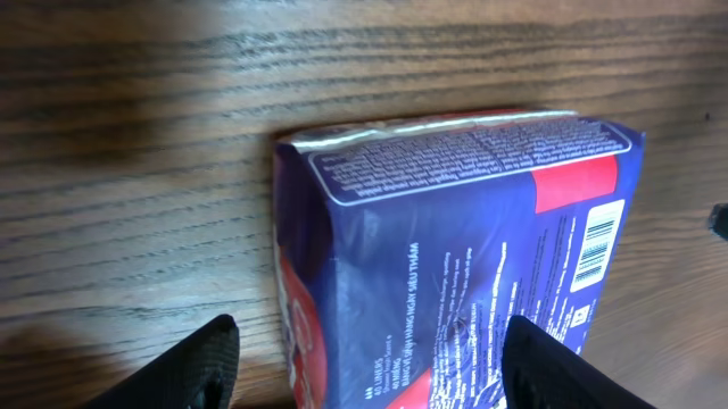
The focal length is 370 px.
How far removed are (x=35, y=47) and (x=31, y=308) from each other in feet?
0.25

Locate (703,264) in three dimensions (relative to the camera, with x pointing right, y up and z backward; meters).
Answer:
(0.301, -0.052, -0.325)

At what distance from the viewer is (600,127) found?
0.13 m

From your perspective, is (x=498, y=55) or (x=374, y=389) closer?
(x=374, y=389)

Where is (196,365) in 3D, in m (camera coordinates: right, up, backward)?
(-0.034, -0.032, -0.074)

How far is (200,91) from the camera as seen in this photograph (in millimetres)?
107

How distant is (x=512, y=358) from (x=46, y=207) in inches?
5.06

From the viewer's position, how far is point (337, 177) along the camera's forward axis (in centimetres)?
8.8

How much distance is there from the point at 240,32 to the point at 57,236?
3.13 inches

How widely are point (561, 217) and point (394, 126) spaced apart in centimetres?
5.9

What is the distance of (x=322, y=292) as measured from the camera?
0.09 metres

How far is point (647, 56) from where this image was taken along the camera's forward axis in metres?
0.18

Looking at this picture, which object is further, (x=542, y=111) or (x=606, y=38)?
(x=606, y=38)

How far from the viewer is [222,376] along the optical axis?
3.42 inches

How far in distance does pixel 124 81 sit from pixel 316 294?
0.08m

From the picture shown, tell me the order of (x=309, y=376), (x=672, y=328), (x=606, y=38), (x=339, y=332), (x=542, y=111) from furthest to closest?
(x=672, y=328) > (x=606, y=38) > (x=542, y=111) > (x=309, y=376) > (x=339, y=332)

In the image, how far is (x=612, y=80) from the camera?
180mm

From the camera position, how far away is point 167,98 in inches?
4.09

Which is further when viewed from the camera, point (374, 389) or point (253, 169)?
point (253, 169)

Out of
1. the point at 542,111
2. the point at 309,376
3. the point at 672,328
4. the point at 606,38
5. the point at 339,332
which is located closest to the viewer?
the point at 339,332

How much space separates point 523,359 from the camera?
7.9cm

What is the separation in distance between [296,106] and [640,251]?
0.898ft

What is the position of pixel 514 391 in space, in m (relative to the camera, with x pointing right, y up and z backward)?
(0.034, -0.043, -0.084)
